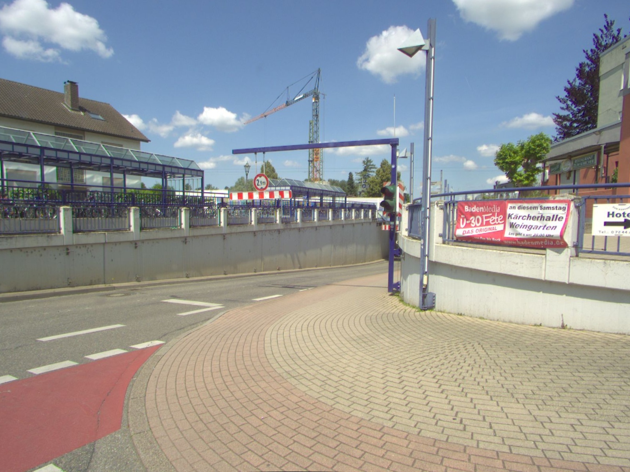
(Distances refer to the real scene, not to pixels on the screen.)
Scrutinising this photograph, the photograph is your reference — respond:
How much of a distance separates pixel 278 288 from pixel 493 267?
9.57m

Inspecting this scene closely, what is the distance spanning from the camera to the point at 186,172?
1966cm

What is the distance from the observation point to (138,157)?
1718cm

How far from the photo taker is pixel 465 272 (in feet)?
23.4

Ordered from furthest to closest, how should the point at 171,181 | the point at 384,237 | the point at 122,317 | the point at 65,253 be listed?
1. the point at 384,237
2. the point at 171,181
3. the point at 65,253
4. the point at 122,317

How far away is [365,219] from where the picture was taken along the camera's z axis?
1484 inches

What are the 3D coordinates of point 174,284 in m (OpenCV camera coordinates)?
(-5.60, 1.85, 15.08)

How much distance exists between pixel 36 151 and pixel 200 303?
28.2 feet

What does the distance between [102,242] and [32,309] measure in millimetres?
4370

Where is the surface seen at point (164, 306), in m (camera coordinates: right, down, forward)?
(-3.88, 1.74, 9.73)

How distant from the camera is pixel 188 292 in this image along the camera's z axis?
41.8 ft

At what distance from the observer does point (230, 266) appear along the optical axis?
19226 mm

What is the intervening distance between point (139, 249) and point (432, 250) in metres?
11.0

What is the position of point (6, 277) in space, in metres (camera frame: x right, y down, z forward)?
(-8.58, 1.12, 10.30)

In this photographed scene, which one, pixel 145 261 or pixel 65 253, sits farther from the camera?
pixel 145 261

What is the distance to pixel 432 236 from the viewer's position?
7.88 meters

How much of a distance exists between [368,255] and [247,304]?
97.8 feet

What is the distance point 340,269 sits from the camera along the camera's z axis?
29.1 meters

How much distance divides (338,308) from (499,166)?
2139 centimetres

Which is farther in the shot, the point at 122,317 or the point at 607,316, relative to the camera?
the point at 122,317

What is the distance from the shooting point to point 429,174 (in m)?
7.82

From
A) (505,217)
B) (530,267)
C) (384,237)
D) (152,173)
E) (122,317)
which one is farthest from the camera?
(384,237)

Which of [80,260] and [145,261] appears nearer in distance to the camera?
[80,260]
